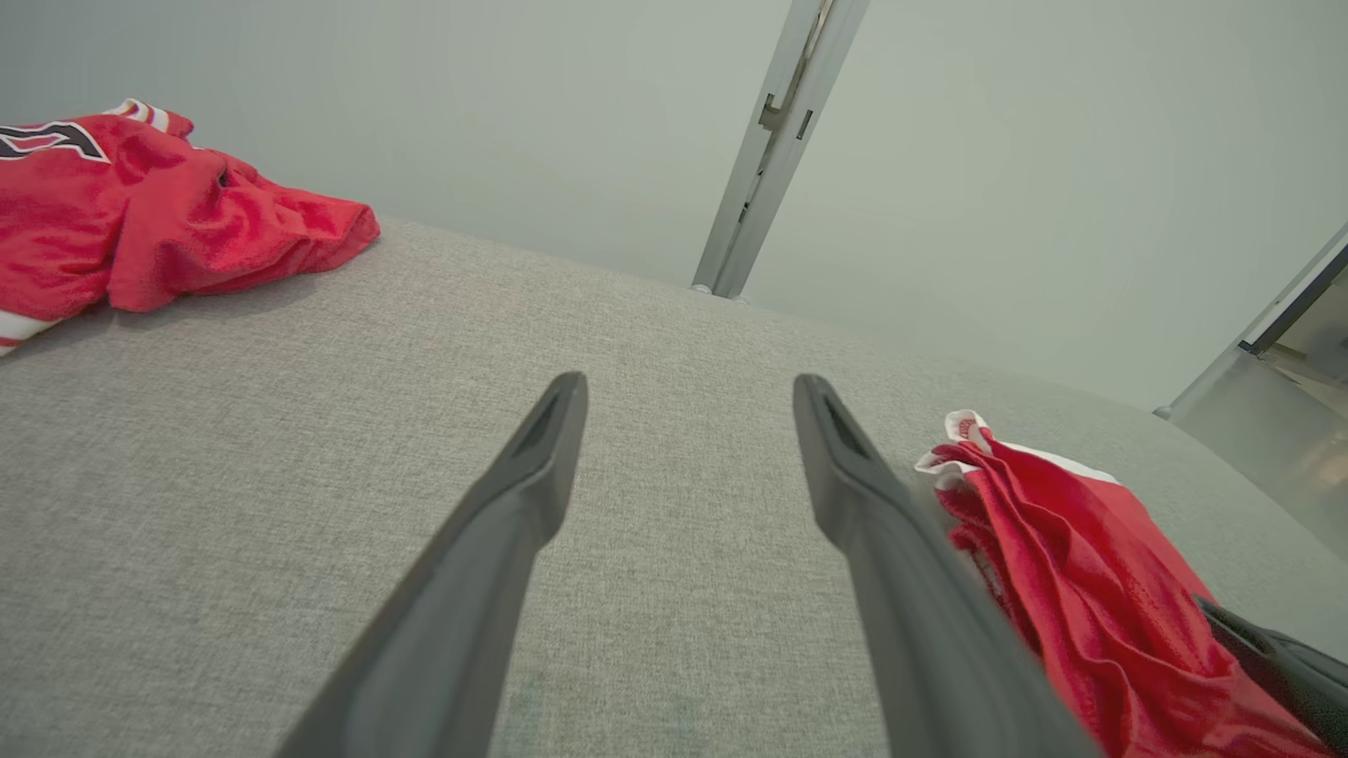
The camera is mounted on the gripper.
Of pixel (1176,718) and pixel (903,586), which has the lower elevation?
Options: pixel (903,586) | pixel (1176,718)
pixel (1176,718)
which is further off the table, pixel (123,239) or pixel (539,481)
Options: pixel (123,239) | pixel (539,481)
pixel (539,481)
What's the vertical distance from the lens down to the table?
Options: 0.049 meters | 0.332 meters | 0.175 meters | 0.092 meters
0.175 meters
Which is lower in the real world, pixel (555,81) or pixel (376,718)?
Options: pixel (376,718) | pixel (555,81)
pixel (555,81)
